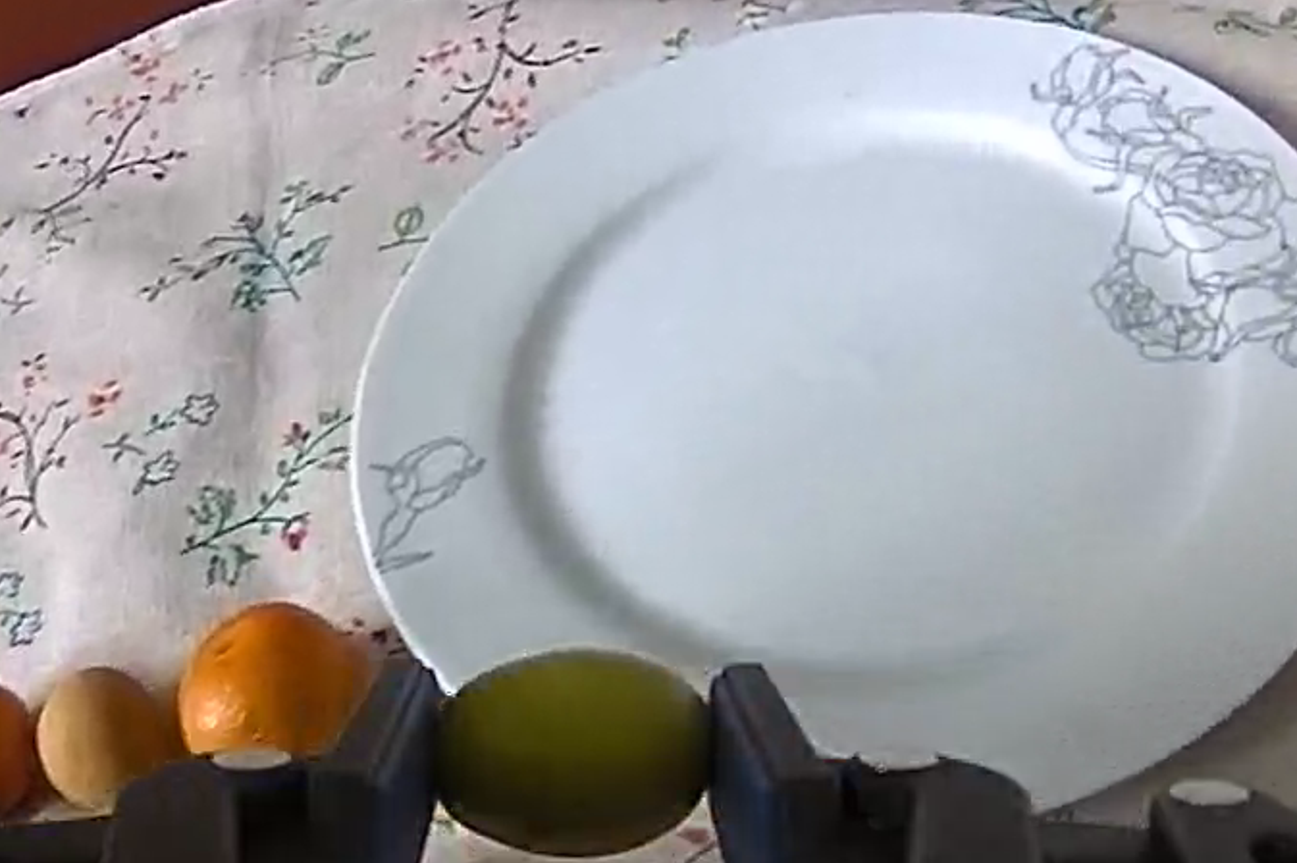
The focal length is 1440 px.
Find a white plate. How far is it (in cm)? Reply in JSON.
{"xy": [875, 376], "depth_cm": 28.0}
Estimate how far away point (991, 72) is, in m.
0.318
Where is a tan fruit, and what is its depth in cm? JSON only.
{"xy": [99, 736], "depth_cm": 25.1}
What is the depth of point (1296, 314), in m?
0.250
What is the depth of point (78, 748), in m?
0.250
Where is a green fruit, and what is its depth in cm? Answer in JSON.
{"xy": [577, 752], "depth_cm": 13.3}
